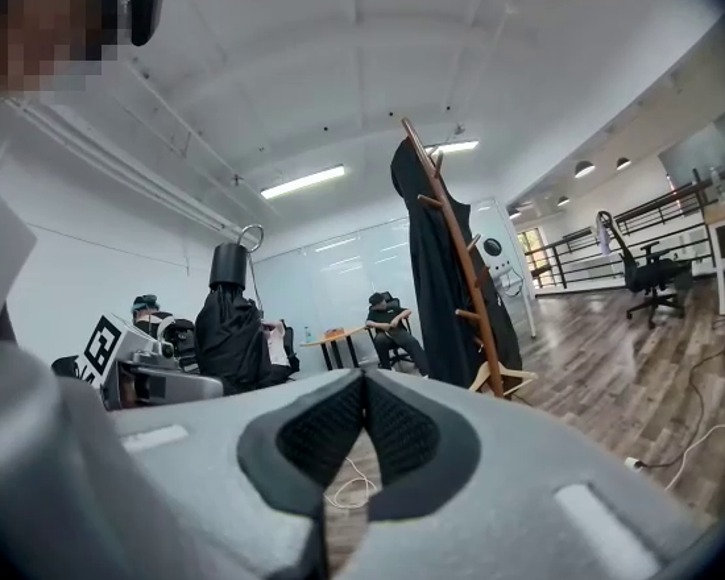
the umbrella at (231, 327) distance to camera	0.18 meters
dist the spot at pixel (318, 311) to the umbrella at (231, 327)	3.47 meters
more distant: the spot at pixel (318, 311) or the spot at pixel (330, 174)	the spot at pixel (318, 311)
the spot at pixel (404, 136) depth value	3.01 meters
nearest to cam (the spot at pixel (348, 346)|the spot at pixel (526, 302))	the spot at pixel (526, 302)
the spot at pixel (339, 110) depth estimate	2.28 meters
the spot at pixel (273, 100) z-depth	1.83 meters
